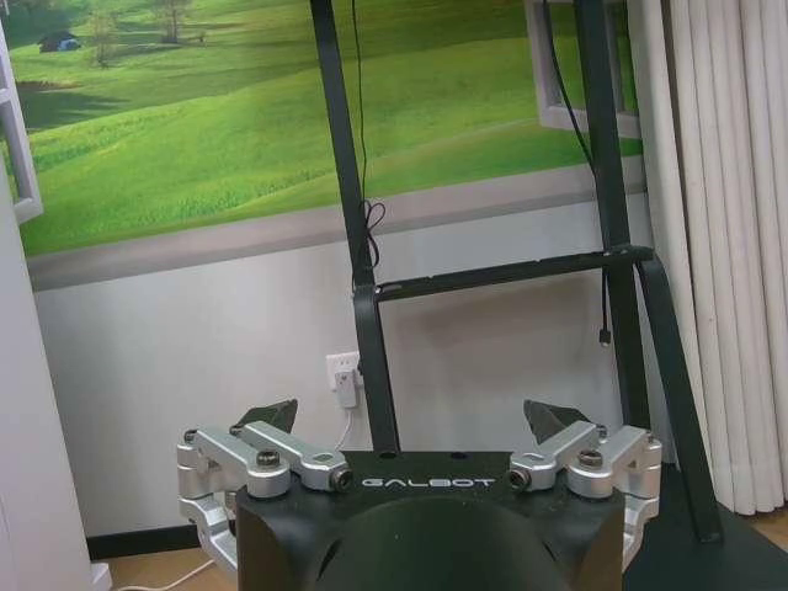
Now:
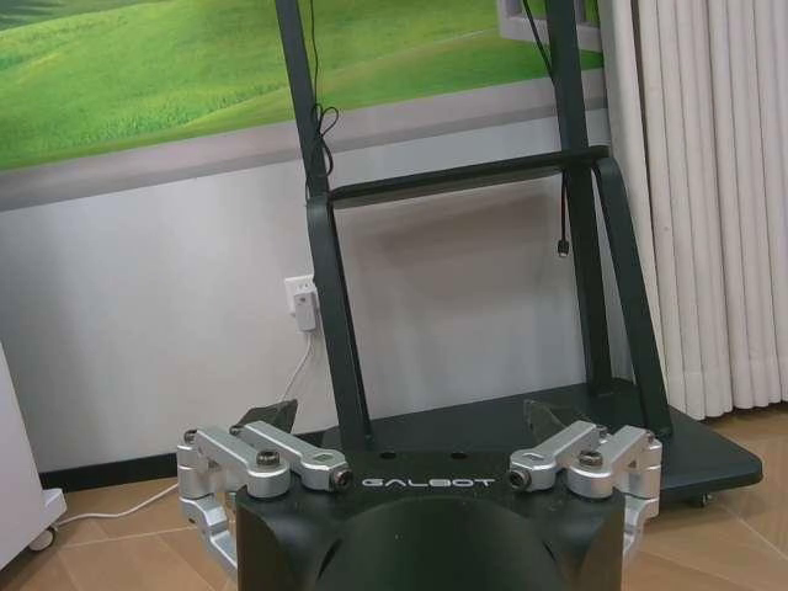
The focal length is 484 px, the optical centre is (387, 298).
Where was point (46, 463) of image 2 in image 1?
[93, 530]
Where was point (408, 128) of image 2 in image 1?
[449, 212]
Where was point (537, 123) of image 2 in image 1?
[577, 207]
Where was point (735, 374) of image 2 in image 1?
[787, 468]
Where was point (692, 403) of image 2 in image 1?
[741, 497]
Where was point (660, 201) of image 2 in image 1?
[703, 292]
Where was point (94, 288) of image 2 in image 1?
[143, 361]
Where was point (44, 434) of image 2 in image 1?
[91, 499]
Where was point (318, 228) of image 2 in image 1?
[365, 324]
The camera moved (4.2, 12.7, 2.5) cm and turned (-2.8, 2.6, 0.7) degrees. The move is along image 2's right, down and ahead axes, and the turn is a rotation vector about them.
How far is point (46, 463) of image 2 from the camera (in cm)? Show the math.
Match in image 1: (93, 530)
Lens distortion: small
Corrected for the turn = (93, 530) rotated by (2.8, -2.6, -0.7) degrees = (72, 511)
Disparity in y = 511 - 463 = 48 px
Pixels from centre = 511 - 298 = 213 px
Depth = (focal length · move down - pixels from centre · move ahead) / disparity = (484 · 12.7 - 213 · 2.5) / 48 = (6146.8 - 532.5) / 48 = 5614.3 / 48 = 117.0 cm
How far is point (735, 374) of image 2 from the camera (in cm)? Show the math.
Match in image 1: (787, 468)
Lens distortion: small
Corrected for the turn = (787, 468) rotated by (2.8, -2.6, -0.7) degrees = (748, 432)
Disparity in y = 432 - 374 = 58 px
Pixels from centre = 432 - 298 = 134 px
Depth = (focal length · move down - pixels from centre · move ahead) / disparity = (484 · 12.7 - 134 · 2.5) / 58 = (6146.8 - 335) / 58 = 5811.8 / 58 = 100.2 cm
